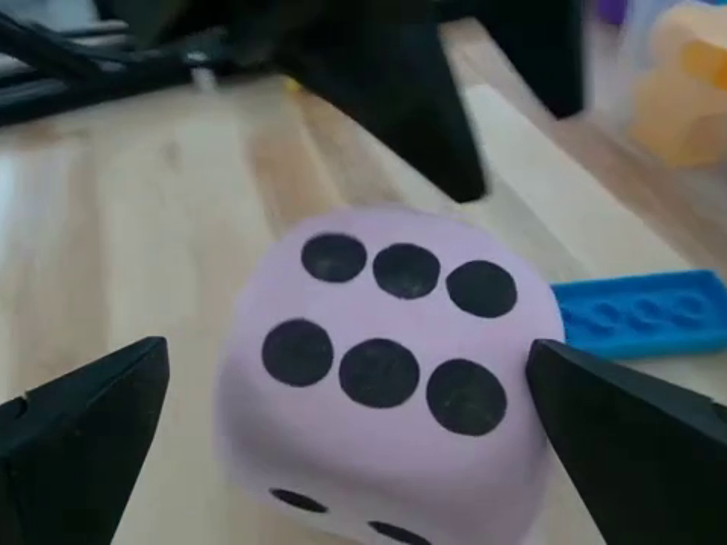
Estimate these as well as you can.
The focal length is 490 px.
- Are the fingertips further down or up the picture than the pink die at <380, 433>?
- Up
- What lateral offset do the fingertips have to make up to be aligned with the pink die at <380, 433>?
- Right: 0.004 m
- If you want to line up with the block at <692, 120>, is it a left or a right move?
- Right
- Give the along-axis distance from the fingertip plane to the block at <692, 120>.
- About 0.171 m
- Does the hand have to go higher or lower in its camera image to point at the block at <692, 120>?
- Up
